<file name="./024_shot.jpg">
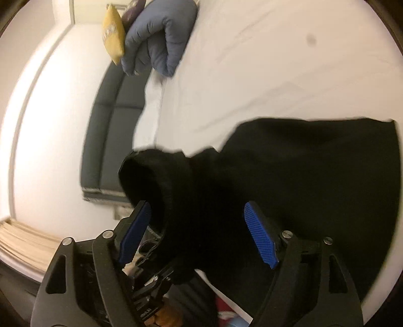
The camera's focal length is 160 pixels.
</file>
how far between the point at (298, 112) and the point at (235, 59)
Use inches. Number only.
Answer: 6.9
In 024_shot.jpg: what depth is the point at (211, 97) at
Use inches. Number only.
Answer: 11.3
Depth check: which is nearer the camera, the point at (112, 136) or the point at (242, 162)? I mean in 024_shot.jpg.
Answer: point at (242, 162)
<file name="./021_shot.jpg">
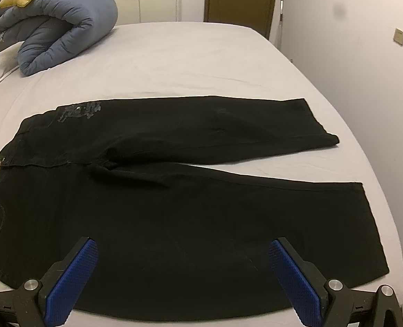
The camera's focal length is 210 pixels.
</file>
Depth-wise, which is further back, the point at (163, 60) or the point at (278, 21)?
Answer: point at (278, 21)
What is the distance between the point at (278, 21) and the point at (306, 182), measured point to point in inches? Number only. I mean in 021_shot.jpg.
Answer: 124.8
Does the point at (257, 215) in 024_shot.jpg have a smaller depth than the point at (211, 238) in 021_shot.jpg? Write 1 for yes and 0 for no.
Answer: 1
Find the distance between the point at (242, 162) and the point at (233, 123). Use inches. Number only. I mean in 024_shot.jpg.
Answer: 2.9
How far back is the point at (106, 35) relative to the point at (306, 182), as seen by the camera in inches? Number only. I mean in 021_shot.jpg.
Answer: 28.8
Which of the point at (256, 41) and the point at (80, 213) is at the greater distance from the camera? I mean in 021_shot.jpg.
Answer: point at (256, 41)
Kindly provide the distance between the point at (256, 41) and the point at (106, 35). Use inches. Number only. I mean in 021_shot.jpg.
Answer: 38.1
